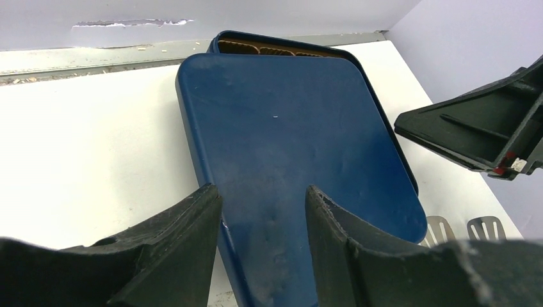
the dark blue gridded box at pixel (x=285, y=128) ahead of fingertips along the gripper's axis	6.0cm
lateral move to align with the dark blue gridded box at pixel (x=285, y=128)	right: 1.6cm
